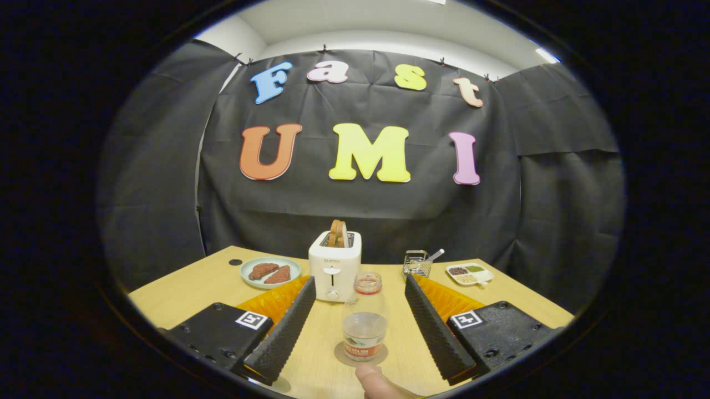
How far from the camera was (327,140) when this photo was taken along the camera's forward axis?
0.765 meters

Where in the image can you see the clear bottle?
(364, 318)

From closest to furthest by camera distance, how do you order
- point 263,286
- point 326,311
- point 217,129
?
point 326,311 < point 263,286 < point 217,129

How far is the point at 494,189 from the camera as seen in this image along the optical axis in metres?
0.764

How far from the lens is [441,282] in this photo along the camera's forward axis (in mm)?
503

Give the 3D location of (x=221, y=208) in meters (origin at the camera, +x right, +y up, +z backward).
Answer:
(-0.735, -0.015, -0.766)

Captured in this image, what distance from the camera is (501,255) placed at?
0.790 meters

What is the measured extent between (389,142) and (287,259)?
693 mm

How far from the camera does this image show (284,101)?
2.506 ft

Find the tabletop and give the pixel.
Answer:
(183, 291)

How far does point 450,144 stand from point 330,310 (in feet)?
2.957

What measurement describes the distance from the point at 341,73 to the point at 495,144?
0.983 m

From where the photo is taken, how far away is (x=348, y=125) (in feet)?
2.512

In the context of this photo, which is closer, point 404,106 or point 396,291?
point 396,291

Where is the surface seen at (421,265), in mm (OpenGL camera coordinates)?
(186, -205, -499)

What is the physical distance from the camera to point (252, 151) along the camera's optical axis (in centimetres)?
76.2

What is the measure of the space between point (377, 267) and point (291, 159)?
64.1cm

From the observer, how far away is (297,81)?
0.760m

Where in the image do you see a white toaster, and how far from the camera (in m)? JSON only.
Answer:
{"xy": [334, 266], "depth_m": 0.375}

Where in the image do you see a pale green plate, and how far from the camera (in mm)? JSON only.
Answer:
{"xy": [270, 272], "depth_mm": 501}

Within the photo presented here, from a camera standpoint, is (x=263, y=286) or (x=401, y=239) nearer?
(x=263, y=286)

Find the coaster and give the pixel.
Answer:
(343, 354)
